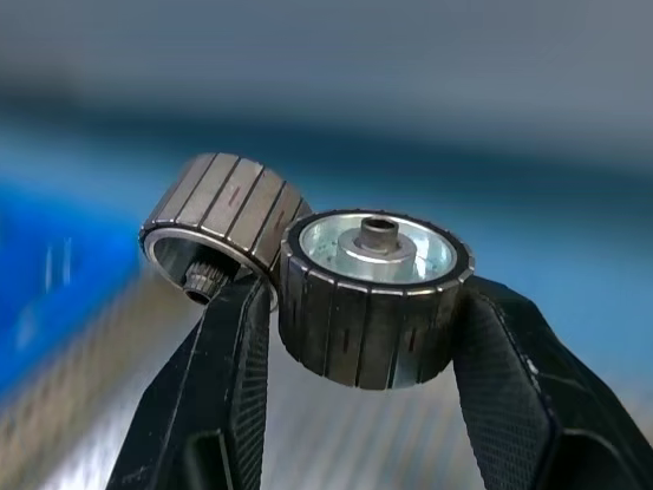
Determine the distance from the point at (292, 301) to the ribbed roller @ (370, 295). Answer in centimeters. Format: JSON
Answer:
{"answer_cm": 1.7}
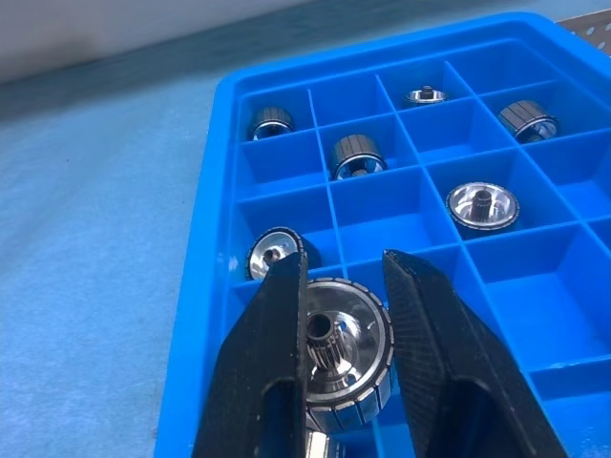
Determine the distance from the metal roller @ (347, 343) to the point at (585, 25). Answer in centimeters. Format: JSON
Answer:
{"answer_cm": 32.9}
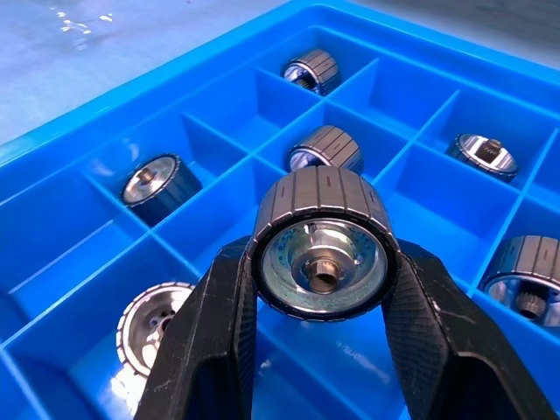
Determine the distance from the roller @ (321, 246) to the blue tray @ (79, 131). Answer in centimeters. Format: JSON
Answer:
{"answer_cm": 11.7}
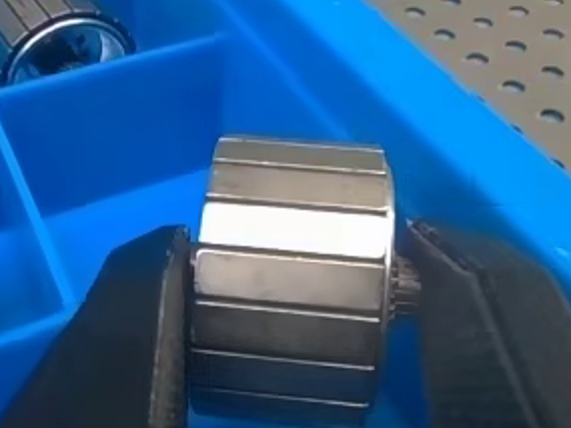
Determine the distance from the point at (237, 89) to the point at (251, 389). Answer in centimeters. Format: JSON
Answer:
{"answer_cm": 8.0}
